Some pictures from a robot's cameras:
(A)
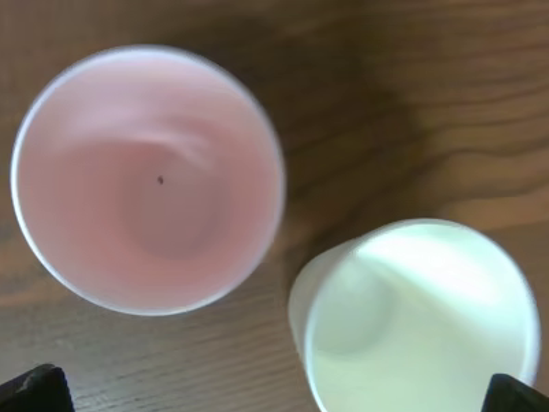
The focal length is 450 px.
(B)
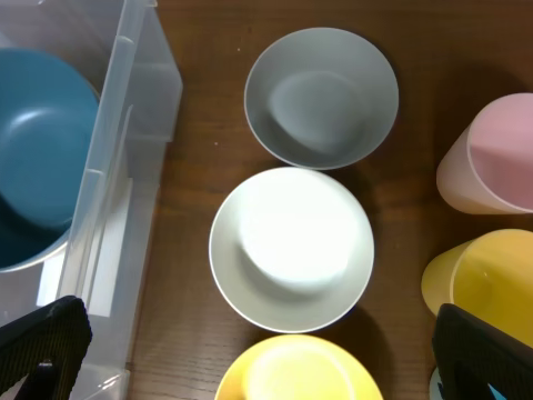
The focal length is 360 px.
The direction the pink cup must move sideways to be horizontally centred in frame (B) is left.
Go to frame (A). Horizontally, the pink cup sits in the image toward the left.
